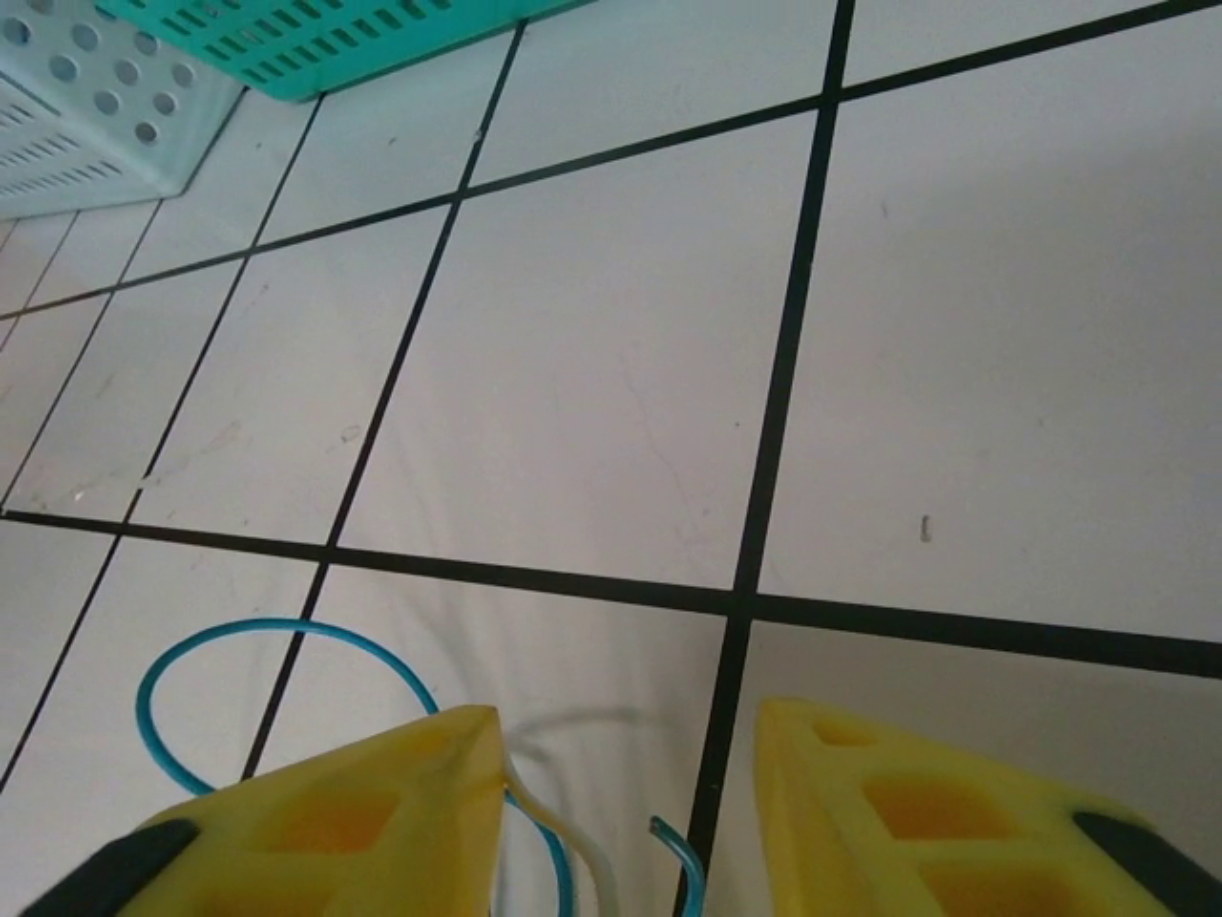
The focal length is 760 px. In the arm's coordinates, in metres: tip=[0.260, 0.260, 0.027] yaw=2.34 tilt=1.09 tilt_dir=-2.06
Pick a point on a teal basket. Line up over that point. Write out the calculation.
Teal basket: at (294, 48)
Going straight down, the gripper lands at: (692, 765)
Gap right in the picture ≈ -0.110 m
Gap up in the picture ≈ 0.223 m
Picture right, in the arm's axes = (cos(yaw), sin(yaw)) = (cos(2.34), sin(2.34)) = (-0.696, 0.718)
Picture up, in the arm's axes = (-sin(yaw), cos(yaw)) = (-0.718, -0.696)
Move = gap right * picture right + gap up * picture up = -0.110 * (-0.696, 0.718) + 0.223 * (-0.718, -0.696) = (-0.084, -0.234) m
Goal = tip + move = (0.260, 0.260) + (-0.084, -0.234) = (0.176, 0.026) m
Length of the move = sqrt((-0.084)^2 + (-0.234)^2) = 0.249 m
Lined up before moving (within 0.02 m)? 0.249 >= 0.02, so no
